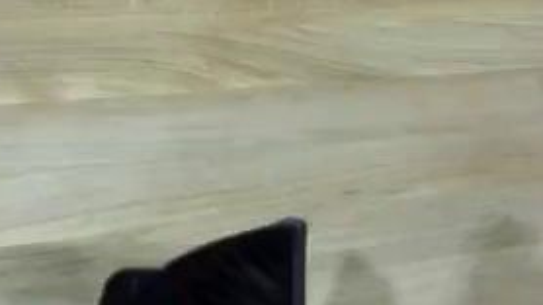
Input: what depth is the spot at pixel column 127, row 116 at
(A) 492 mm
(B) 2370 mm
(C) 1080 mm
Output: A
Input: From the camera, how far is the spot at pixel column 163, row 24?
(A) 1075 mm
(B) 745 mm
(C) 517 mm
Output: C
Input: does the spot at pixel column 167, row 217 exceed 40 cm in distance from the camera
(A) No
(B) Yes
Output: B
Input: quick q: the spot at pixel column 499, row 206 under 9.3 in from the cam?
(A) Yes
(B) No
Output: B
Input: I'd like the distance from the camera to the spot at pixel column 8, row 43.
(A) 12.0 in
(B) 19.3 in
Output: B
